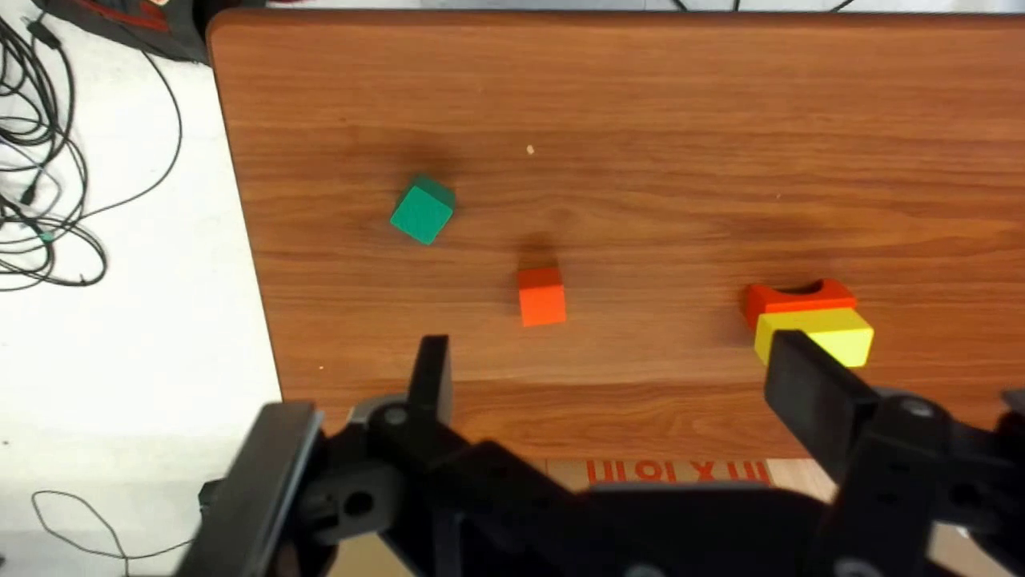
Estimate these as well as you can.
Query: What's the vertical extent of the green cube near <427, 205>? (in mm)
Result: It stands 30 millimetres high.
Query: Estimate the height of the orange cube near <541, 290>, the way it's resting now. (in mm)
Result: Its top is 32 millimetres up.
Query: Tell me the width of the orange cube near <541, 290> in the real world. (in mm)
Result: About 29 millimetres across.
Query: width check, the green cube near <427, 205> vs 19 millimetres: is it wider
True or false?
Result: True
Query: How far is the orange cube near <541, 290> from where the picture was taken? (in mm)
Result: The depth is 388 millimetres.
